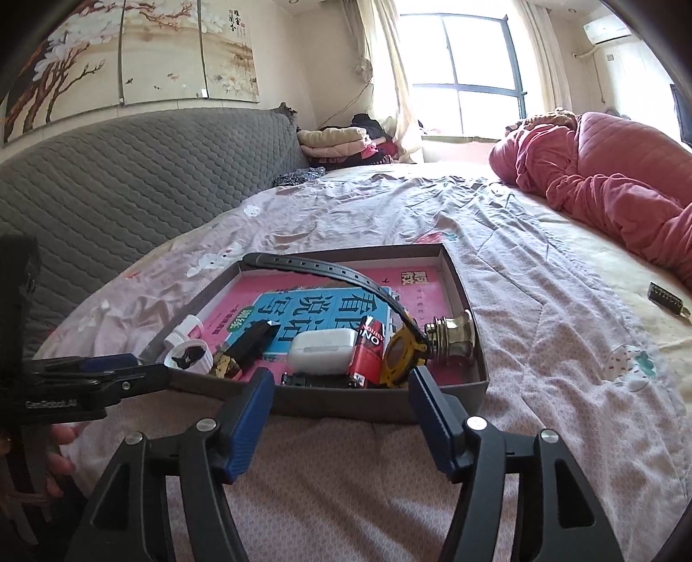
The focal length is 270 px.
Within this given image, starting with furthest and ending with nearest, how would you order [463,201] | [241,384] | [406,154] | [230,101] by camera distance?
[406,154] → [230,101] → [463,201] → [241,384]

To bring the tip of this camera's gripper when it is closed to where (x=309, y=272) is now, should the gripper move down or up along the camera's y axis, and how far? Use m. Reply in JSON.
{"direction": "up", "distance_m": 0.053}

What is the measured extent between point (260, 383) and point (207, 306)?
0.259 m

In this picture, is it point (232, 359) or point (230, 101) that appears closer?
point (232, 359)

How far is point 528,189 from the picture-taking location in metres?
0.650

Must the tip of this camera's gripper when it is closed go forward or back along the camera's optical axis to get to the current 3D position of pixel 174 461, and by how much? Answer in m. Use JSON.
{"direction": "back", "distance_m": 0.071}

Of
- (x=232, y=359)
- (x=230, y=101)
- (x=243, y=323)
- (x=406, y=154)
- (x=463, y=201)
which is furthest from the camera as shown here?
(x=406, y=154)

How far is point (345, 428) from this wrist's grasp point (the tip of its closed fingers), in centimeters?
5.6

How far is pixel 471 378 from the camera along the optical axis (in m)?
0.161

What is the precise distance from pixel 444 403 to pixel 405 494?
0.079 m

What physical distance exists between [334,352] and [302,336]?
1.37 inches

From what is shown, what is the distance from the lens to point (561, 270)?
274 mm

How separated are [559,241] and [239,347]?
54.4cm

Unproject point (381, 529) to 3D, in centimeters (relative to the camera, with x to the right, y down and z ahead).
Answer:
(2.0, 12.1, 10.1)

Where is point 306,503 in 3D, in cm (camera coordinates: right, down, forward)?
(-2.1, 11.8, 12.2)

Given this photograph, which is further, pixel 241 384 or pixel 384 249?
pixel 384 249

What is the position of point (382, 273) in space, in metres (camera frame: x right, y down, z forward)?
(0.049, -0.037, 0.332)

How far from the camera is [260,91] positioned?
1.492 metres

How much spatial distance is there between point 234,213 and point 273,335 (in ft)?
2.075

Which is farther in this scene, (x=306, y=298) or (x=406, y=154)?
(x=406, y=154)

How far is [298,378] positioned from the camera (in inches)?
7.30

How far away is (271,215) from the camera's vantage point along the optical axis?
687 millimetres

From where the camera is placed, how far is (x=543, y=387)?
0.496ft

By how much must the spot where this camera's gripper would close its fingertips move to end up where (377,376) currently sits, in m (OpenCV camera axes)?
(0.022, 0.014, 0.045)

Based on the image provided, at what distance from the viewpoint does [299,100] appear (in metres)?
2.064

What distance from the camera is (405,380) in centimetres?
16.3

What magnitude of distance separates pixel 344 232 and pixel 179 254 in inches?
15.97
